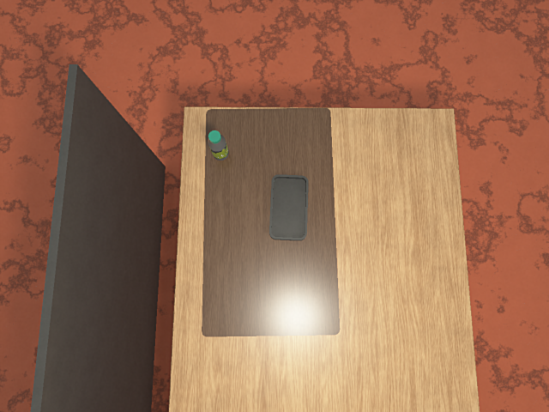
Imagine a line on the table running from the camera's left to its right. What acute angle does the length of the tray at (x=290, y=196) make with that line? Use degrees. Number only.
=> 87
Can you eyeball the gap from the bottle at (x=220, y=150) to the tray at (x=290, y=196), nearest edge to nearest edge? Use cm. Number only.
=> 14
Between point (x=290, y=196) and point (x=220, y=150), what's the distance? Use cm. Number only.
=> 22
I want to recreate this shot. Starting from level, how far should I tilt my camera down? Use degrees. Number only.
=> 79
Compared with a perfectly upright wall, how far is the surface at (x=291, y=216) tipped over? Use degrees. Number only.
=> 90
